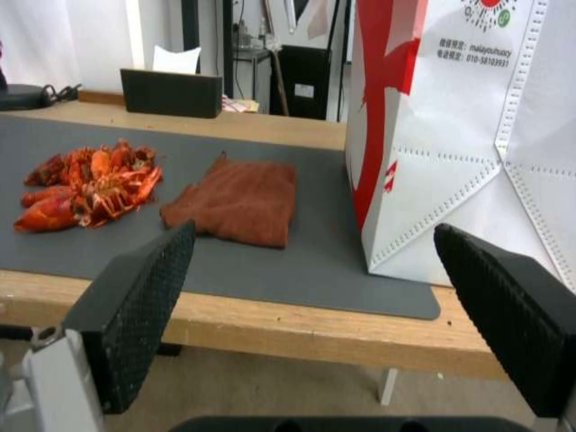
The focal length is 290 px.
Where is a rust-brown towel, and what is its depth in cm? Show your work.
Location: (243, 201)
Edges: (184, 189), (294, 209)
Apparent size = sqrt((294 - 184)^2 + (209 - 189)^2) = 112 px
True size: about 14.1 cm
Depth = focal length * true size / apparent size = 290 * 14.1 / 112 = 36.5 cm
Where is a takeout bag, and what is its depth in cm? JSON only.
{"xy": [461, 135], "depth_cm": 24.3}
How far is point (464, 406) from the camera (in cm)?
109.5
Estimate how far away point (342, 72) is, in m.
2.550
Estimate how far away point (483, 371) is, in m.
0.230
